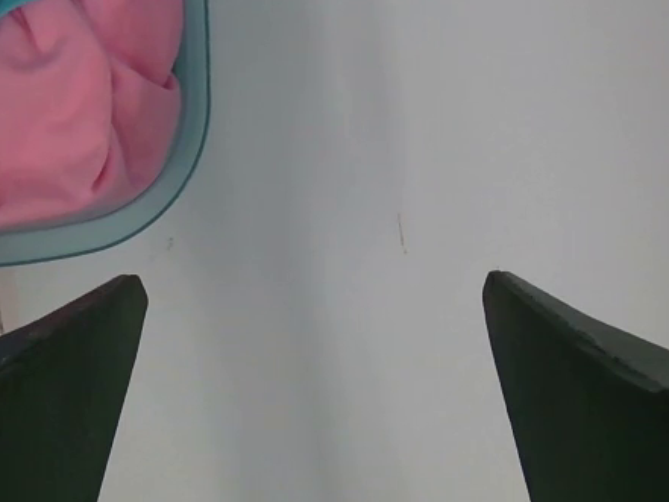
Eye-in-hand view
Compared with the point at (355, 14), is the point at (596, 463) closer to the camera?

Yes

How much distance separates the camera from the point at (628, 411)? A rough figure will do.

3 inches

I need the actual distance from the point at (234, 137) to the point at (628, 411), not the on-screen one. A rough figure will do.

12 inches

I'd like the distance from the camera to the point at (254, 173). A rough figure will do.

14 inches

How far back from the lens is the point at (53, 428)? A rough figure will do.

4 inches

How far is the point at (612, 316) from where the picture was taken? A rough figure will do.

14 inches

If I'm looking through this camera, how far away is the point at (234, 137)? A rough figure will do.

14 inches

